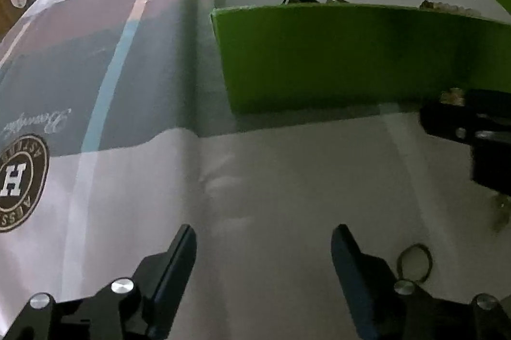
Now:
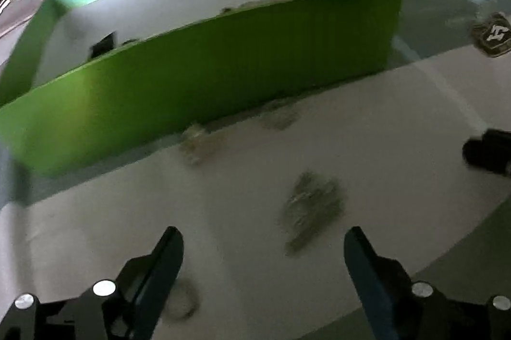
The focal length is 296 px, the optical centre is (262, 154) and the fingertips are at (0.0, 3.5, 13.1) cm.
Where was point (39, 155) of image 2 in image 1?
[247, 80]
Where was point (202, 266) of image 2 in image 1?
[435, 233]
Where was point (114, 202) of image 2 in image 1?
[332, 155]
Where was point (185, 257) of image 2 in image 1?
[422, 222]
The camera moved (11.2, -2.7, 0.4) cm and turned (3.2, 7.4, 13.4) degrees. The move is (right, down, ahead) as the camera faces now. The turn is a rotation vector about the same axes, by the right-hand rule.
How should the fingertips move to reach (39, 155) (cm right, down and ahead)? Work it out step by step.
Same point in image 1: (247, 80)
Lens distortion: too large to triangulate
Depth ~ 15.1 cm
Right of the camera ~ -14.4 cm
Down from the camera ~ 0.1 cm
Offset = (right, down, depth) - fingertips = (-14.4, 0.1, 15.1) - (0.0, 3.5, 13.1) = (-14.4, -3.4, 2.0) cm
Between the fingers? no
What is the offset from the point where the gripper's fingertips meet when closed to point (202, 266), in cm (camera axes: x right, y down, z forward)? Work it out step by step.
Same point in image 1: (435, 233)
Lens distortion: too large to triangulate
Depth ~ 13.7 cm
Right of the camera ~ -2.9 cm
Down from the camera ~ 5.6 cm
Offset = (right, down, depth) - fingertips = (-2.9, 5.6, 13.7) - (0.0, 3.5, 13.1) = (-2.9, 2.1, 0.6) cm
Between the fingers? no
